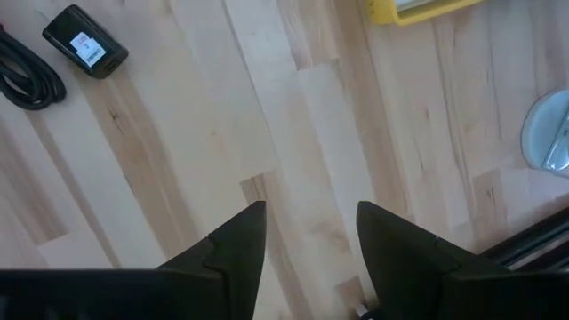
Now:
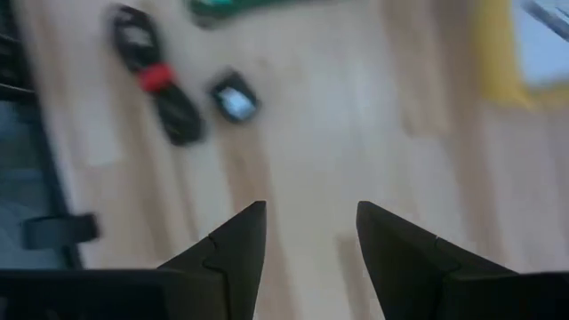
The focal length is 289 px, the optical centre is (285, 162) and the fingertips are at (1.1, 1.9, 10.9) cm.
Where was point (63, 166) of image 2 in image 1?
out of view
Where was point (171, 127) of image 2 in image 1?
[15, 87]
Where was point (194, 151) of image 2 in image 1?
[57, 112]
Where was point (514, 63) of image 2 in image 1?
out of view
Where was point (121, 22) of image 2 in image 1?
out of view
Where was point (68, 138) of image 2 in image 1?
out of view
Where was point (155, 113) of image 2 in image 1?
out of view
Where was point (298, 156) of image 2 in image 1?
[182, 102]
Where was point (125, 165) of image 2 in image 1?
out of view
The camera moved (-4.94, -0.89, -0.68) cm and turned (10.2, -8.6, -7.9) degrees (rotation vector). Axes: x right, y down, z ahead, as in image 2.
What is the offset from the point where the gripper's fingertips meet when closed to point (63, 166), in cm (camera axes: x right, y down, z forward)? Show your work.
Same point in image 1: out of view, so can't triangulate
Estimated depth ≈ 25.6 cm
Right of the camera ≈ -19.9 cm
Down from the camera ≈ 0.4 cm
Offset = (right, down, depth) − fingertips = (-19.9, 0.4, 25.6) − (1.1, 1.9, 10.9) = (-21.0, -1.5, 14.7) cm
Would the fingertips close on that exact spot? no
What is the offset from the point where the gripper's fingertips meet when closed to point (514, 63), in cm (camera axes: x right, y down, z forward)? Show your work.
Same point in image 1: out of view, so can't triangulate
Estimated depth ≈ 23.1 cm
Right of the camera ≈ 18.6 cm
Down from the camera ≈ -8.0 cm
Offset = (right, down, depth) − fingertips = (18.6, -8.0, 23.1) − (1.1, 1.9, 10.9) = (17.5, -9.9, 12.2) cm
Would the fingertips close on that exact spot? no
